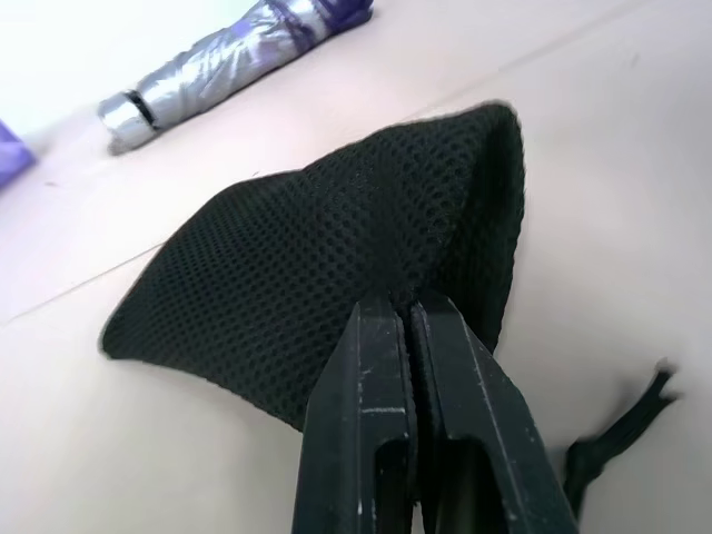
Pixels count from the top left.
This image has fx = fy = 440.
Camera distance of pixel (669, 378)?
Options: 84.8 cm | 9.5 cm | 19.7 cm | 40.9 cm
9.5 cm
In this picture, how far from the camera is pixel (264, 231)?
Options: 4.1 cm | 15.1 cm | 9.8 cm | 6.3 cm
15.1 cm
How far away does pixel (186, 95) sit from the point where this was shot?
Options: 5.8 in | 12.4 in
12.4 in
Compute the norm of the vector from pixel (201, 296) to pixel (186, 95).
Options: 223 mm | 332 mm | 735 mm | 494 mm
223 mm
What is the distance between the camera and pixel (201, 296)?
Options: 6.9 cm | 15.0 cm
15.0 cm
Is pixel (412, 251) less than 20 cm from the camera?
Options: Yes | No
Yes
